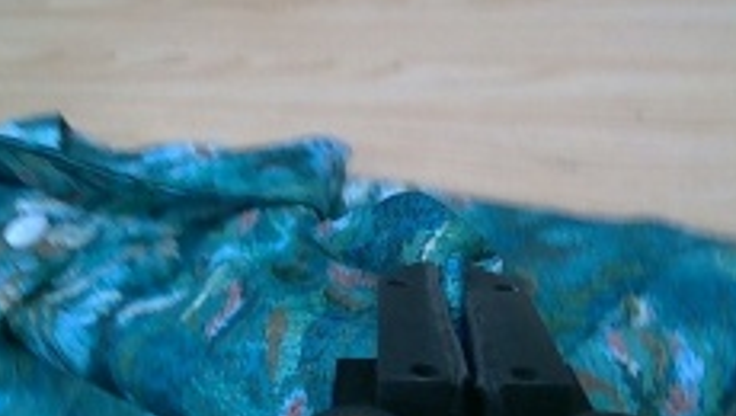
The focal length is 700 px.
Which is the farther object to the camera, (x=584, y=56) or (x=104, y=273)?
(x=584, y=56)

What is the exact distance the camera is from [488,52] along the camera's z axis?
29.1 cm

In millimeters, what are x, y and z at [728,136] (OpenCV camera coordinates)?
(113, -22, 219)

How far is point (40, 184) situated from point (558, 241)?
6.16 inches

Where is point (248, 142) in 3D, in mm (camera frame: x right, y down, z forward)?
(-48, -25, 282)

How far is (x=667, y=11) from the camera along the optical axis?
0.283 m

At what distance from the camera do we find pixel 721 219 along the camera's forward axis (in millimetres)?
193

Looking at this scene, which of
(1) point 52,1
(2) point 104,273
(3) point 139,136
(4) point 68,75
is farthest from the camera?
(1) point 52,1

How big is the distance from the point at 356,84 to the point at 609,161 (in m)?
0.115

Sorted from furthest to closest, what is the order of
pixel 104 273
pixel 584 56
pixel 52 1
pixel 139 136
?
pixel 52 1 > pixel 139 136 > pixel 584 56 > pixel 104 273

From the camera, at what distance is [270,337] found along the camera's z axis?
0.160m

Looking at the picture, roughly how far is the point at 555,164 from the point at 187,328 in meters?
0.128

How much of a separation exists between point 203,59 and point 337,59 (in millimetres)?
74

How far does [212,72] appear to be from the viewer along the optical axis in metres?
0.336

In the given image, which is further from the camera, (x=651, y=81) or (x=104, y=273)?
(x=651, y=81)

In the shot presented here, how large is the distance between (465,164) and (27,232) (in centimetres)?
13.9

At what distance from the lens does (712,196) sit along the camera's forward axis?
0.201 m

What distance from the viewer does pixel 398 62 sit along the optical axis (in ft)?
0.992

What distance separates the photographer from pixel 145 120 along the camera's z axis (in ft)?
1.035

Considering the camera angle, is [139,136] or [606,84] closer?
[606,84]

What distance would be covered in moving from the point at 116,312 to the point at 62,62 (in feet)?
0.835

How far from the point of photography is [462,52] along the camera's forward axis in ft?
0.972

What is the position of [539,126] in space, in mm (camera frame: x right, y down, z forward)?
(60, -28, 245)
